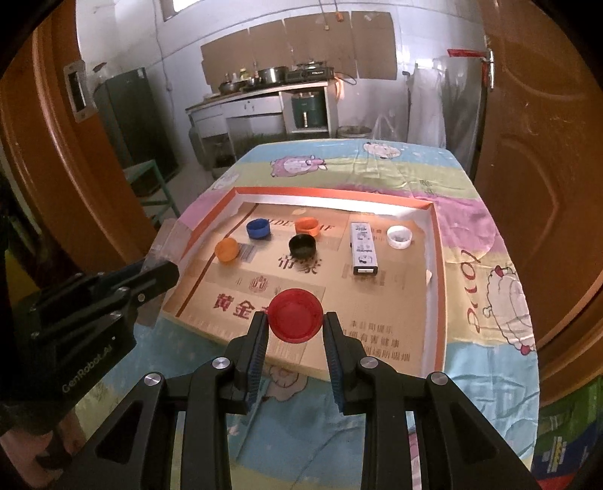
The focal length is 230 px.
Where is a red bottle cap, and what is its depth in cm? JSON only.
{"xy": [297, 315], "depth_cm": 12.5}
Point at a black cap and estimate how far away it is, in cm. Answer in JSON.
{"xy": [302, 245], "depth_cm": 26.0}
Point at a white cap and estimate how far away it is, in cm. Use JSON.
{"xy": [398, 236], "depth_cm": 25.5}
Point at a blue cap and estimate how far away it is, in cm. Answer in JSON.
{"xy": [258, 228], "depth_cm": 29.9}
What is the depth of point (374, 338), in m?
0.187
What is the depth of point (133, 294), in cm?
10.8
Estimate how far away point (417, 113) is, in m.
1.026
